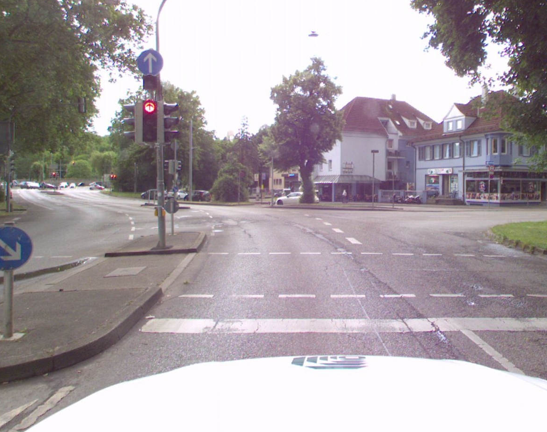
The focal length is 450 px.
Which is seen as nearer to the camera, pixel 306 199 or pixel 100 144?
pixel 306 199

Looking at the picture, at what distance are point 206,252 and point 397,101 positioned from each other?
2348 inches

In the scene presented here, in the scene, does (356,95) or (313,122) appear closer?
(313,122)

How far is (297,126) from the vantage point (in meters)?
33.0

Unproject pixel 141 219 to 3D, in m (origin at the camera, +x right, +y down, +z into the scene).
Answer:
(-6.38, 0.07, 23.43)

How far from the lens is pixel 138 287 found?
21.5 feet

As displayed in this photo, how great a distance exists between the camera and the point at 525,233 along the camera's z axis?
1397 cm

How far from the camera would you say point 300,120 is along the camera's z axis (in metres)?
36.7

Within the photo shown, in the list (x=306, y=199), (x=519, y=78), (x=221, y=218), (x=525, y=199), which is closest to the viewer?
(x=519, y=78)

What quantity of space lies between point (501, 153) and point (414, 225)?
27992mm

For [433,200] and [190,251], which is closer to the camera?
[190,251]

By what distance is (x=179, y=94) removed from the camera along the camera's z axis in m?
72.2

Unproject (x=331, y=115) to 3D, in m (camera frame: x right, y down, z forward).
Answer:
(4.49, -7.55, 33.74)

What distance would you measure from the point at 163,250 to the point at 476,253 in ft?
23.7

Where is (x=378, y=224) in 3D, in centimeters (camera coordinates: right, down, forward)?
(442, 32, 1855)

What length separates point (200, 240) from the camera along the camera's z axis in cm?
1209

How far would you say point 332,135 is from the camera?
3372cm

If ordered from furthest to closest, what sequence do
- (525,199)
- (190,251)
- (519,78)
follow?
(525,199) > (519,78) > (190,251)

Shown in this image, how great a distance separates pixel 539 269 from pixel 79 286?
801cm

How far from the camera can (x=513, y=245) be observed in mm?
11489

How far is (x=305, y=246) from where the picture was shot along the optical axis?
11.5m

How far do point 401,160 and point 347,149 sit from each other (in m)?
8.52

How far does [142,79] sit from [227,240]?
515 centimetres
